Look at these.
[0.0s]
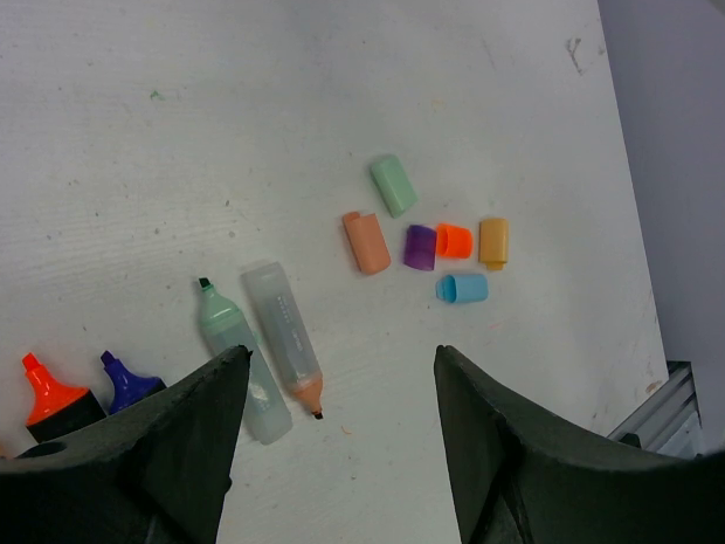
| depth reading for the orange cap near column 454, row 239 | 36.8cm |
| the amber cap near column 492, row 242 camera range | 39.5cm |
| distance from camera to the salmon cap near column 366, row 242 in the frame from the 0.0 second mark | 31.2cm |
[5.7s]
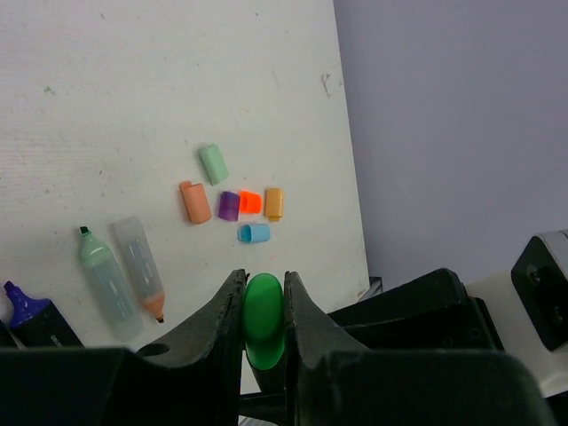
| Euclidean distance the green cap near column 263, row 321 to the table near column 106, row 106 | 26.6cm |
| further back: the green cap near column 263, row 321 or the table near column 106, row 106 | the table |
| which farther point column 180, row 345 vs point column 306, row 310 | point column 306, row 310 |
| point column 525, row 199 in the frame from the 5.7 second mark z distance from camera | 64.0cm |
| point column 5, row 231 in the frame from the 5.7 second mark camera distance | 23.2cm |
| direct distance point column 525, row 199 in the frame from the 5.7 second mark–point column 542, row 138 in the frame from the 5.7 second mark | 11.1cm |
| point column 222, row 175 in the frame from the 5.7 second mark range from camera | 38.7cm |
